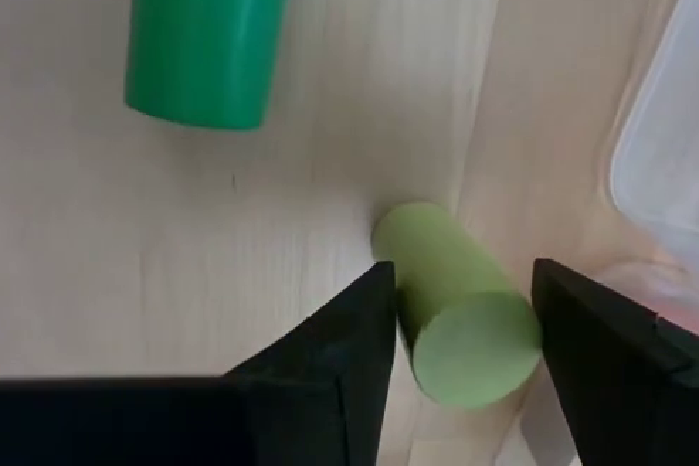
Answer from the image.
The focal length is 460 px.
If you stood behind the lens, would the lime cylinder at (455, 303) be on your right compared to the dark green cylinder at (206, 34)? Yes.
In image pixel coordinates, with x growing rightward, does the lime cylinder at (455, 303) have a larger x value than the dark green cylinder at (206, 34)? Yes.
